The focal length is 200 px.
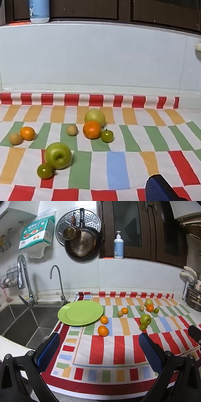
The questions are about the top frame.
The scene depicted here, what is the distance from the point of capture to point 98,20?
611 millimetres

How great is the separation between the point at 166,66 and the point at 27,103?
0.46 metres

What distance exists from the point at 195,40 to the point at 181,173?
433 millimetres

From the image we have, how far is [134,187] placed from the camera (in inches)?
12.81

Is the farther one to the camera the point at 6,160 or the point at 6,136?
the point at 6,136

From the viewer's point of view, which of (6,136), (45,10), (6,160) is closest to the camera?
(6,160)

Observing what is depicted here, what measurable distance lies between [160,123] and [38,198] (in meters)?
0.39

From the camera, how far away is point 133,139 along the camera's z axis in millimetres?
470

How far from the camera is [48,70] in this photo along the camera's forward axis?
1.934 feet

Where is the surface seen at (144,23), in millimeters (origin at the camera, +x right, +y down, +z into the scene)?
(153, -253, 625)

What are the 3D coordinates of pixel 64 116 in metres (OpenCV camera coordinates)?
(-0.098, 0.043, 0.549)

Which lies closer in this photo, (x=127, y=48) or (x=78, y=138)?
(x=78, y=138)

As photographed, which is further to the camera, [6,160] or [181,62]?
[181,62]

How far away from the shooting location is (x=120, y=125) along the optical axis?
1.729ft

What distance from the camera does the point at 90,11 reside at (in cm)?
59.8

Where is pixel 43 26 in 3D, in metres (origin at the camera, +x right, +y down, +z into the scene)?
(-0.156, -0.213, 0.537)

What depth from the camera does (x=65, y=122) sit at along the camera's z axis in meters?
0.52

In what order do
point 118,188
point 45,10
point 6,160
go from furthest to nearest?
1. point 45,10
2. point 6,160
3. point 118,188

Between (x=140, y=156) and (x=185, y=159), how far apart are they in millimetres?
104

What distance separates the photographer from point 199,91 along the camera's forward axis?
66.5cm

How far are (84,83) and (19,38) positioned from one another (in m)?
0.24

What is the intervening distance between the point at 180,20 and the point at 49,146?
0.59 meters

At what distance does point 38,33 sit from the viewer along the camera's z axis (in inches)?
21.39
